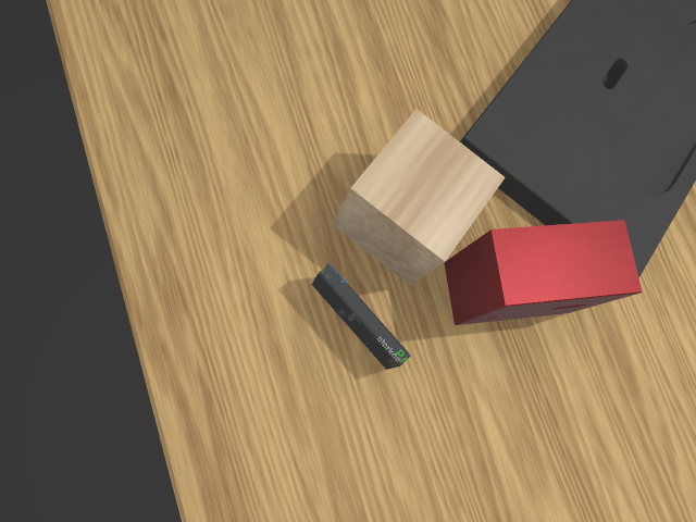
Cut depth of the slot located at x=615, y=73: 1.2 centimeters
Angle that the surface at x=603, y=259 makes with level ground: 0 degrees
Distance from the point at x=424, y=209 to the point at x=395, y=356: 6.1 centimeters
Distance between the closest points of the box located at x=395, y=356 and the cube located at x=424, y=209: 2.3 centimeters
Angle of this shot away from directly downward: 18 degrees
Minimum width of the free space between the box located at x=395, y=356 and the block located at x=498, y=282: 3.4 centimeters
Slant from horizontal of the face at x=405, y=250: 90 degrees
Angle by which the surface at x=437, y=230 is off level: 0 degrees
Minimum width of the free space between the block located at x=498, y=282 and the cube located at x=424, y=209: 0.6 centimeters
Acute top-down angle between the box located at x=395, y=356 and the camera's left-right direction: 48 degrees
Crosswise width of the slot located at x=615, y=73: 0.8 centimeters
